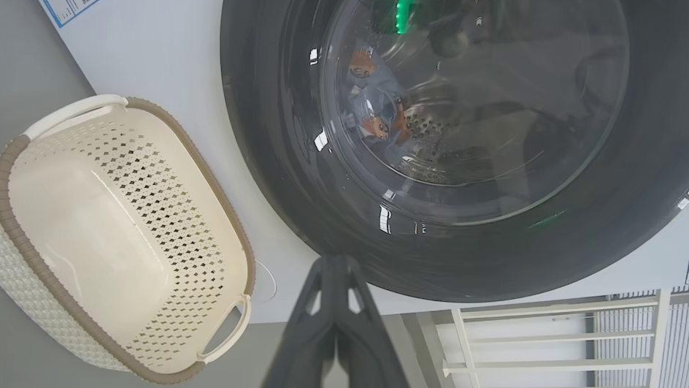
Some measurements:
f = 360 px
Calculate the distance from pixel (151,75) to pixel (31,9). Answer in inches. Estimated: 6.7 in.
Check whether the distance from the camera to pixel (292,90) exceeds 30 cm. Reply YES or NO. YES.
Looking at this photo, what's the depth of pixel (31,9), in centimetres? It's about 40.5 cm away.
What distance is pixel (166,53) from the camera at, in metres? Close to 0.394 m.
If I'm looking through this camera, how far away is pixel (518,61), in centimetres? 33.3 cm.
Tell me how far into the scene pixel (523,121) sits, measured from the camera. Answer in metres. I'd say 0.354 m.
